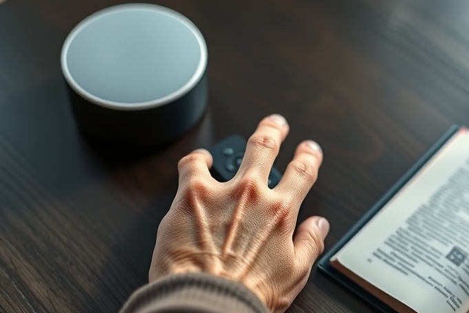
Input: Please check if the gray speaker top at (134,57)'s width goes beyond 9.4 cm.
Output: yes
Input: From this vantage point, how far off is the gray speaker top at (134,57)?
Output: It's roughly 40.6 in from the lens.
